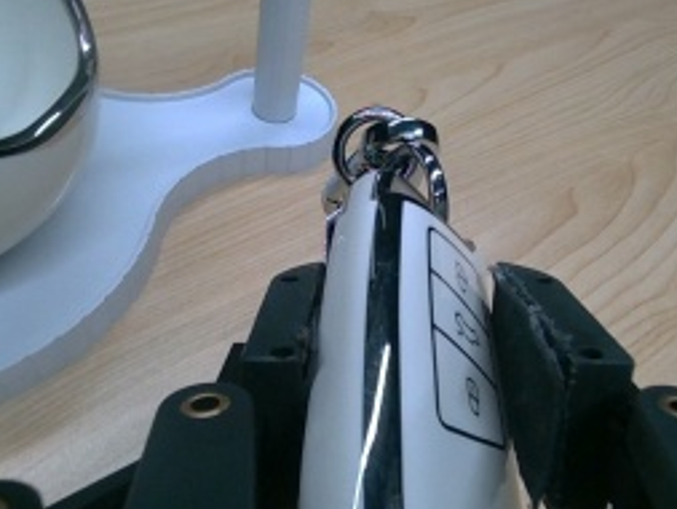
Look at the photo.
Question: Let me know the depth of the upright white post. Use cm. Digits only.
Answer: 23.4

Question: As seen in the photo, which lies farther from the camera: the surface at (268, 92) or the surface at (373, 435)?
Answer: surface at (268, 92)

Question: Can the camera see the white stand right now? (yes/no)
Answer: yes

Question: How far off is the surface at (175, 103) from whoever took this picture (cm)? Digits only.
Answer: 26.3

Question: Estimate how far from the lens the white car key fob at (408, 387) is. Use cm. Digits only.
Answer: 7.6

